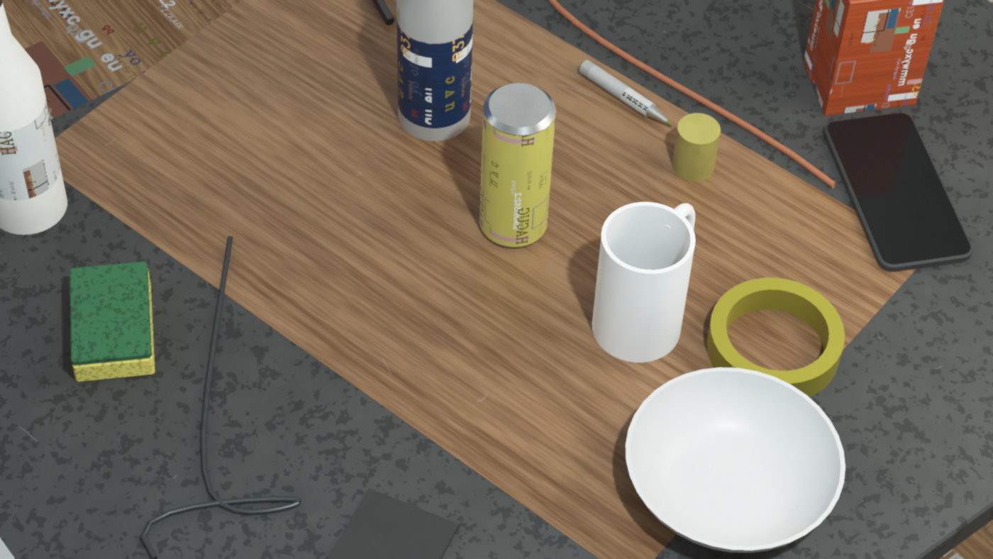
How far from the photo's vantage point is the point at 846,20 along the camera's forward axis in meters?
1.54

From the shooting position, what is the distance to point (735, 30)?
1.69 meters

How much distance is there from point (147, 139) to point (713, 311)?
48.1 cm

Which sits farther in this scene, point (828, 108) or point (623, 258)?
point (828, 108)

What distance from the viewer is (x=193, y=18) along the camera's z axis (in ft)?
9.63

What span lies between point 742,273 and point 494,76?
283mm

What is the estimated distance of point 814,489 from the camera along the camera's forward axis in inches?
54.06

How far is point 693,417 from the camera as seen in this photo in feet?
4.64

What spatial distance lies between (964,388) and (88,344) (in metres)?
0.64

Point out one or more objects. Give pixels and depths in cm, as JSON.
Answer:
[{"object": "bowl", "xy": [735, 460], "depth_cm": 140.2}]

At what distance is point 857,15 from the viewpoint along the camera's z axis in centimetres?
154.1

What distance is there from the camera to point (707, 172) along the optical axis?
1.57m

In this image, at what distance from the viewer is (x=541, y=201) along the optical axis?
4.900ft

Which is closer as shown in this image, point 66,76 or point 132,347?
point 132,347

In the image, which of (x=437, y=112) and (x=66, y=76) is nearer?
(x=437, y=112)

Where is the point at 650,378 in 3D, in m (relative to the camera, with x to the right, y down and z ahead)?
(0.113, 0.073, 1.451)

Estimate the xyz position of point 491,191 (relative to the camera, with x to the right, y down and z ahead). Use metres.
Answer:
(-0.004, -0.066, 1.483)

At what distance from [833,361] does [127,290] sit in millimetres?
522
